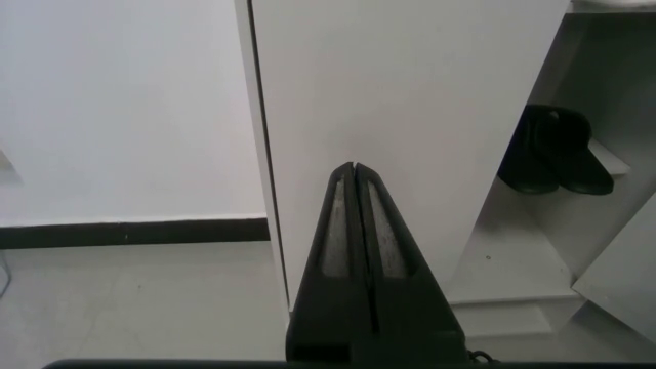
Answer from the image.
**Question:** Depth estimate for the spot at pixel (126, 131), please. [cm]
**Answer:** 64.8 cm

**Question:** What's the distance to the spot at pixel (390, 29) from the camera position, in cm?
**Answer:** 26.4 cm

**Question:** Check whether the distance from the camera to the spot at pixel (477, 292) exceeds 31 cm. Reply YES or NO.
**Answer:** YES

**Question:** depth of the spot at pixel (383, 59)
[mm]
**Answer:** 280 mm

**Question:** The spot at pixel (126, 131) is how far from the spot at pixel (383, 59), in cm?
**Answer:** 56.7 cm

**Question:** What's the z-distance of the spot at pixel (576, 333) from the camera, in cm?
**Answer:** 67.9 cm

